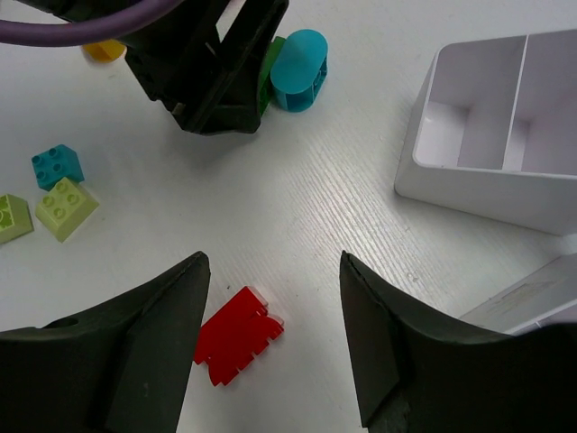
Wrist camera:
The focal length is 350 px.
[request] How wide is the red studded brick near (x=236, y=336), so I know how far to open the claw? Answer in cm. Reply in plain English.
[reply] To grasp the red studded brick near (x=236, y=336), the gripper must open about 5.8 centimeters.
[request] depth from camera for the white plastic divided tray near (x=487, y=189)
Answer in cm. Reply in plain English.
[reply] Seen from the camera, the white plastic divided tray near (x=487, y=189) lies at a depth of 22.9 centimeters.
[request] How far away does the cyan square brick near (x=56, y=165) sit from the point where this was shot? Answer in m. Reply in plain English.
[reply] In this image, the depth of the cyan square brick near (x=56, y=165) is roughly 0.311 meters.
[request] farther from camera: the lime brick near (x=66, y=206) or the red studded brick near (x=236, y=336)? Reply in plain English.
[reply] Out of the lime brick near (x=66, y=206) and the red studded brick near (x=236, y=336), the one further from the camera is the lime brick.
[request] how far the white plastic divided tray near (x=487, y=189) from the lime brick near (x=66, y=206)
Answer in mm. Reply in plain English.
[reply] distance from the white plastic divided tray near (x=487, y=189) to the lime brick near (x=66, y=206) is roughly 331 millimeters
